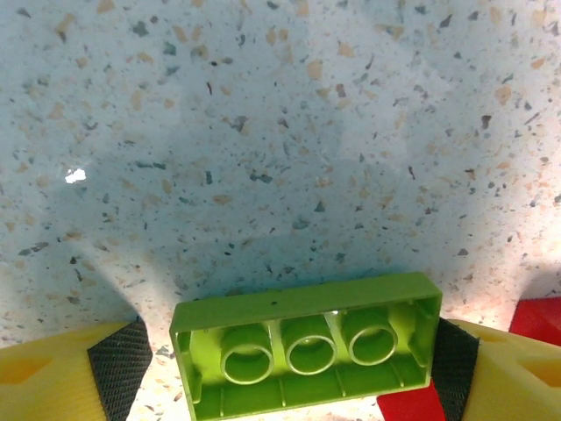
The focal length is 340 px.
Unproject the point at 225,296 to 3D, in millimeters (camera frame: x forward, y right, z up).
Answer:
(90, -14, -23)

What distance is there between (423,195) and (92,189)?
7.8 cm

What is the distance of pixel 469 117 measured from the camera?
7.9 centimetres

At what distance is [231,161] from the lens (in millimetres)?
76

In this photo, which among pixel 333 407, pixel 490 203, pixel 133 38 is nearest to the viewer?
pixel 133 38

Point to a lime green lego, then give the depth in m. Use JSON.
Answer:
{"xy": [302, 351], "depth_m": 0.089}

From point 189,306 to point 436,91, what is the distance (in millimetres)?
77

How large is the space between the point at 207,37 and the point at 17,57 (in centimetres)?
3.6

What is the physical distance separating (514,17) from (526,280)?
0.238 feet

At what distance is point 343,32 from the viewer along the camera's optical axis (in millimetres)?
69

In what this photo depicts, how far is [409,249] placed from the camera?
9.2 cm

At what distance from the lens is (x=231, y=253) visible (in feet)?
0.28

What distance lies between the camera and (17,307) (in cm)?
8.3

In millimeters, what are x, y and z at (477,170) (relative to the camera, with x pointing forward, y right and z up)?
(85, 49, 10)

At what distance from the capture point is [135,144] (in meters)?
0.07

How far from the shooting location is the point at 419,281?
0.09 m

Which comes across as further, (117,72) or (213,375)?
(213,375)

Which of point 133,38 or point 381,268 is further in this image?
point 381,268
